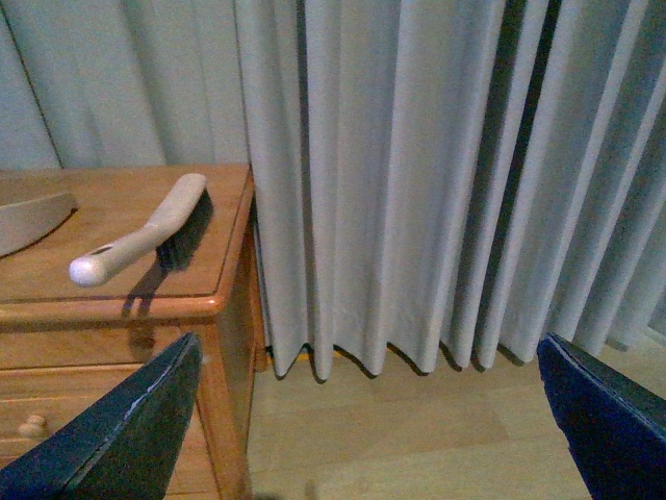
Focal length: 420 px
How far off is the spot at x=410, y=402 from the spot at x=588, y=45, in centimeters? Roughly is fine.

Around 77 cm, point to point.

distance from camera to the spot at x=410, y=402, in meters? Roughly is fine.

Somewhere near 0.96 m.

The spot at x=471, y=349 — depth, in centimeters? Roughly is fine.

About 104 cm from the camera.

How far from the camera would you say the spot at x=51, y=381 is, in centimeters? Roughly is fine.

The depth is 47 cm.

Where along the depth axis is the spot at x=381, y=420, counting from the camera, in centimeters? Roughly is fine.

About 92 cm.

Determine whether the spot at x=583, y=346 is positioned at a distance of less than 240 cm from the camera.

yes

